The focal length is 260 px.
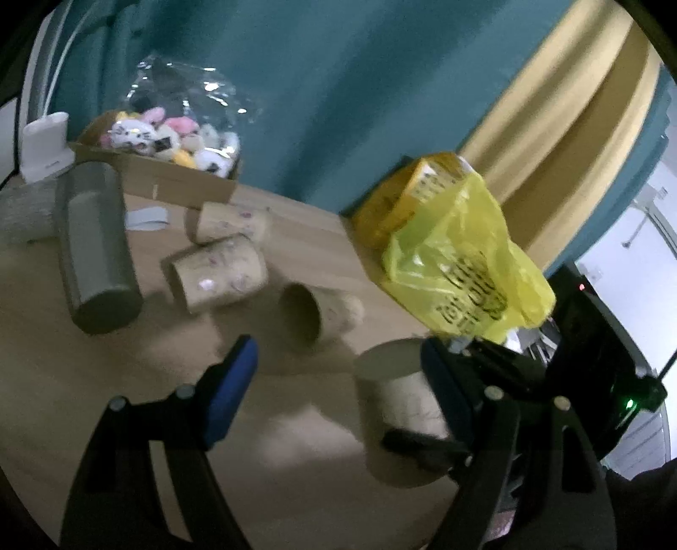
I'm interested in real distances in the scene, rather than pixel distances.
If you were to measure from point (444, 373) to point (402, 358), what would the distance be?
1.97 inches

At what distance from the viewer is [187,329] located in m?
0.222

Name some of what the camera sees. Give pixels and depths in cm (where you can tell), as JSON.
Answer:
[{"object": "yellow plastic bag", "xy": [457, 250], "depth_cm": 42.2}, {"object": "grey cylinder", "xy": [93, 250]}]

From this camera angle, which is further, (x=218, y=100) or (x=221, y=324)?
(x=218, y=100)

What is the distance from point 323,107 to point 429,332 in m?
0.449

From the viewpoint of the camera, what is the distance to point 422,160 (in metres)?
0.424

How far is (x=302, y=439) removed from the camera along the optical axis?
21.2 cm

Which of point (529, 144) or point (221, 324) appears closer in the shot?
point (221, 324)

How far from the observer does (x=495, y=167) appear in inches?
20.74

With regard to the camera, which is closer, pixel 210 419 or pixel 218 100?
pixel 210 419

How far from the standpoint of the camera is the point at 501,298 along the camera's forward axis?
0.433 meters

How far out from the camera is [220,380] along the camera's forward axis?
80 millimetres

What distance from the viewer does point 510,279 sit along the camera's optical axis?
374mm

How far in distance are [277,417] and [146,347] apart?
0.459ft

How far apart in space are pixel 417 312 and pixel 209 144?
0.444 m

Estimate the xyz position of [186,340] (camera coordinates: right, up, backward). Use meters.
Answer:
(-0.144, -0.065, -0.213)

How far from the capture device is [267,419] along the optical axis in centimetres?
20.9

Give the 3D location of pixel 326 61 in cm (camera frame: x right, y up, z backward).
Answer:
(-1.7, 34.3, -31.6)
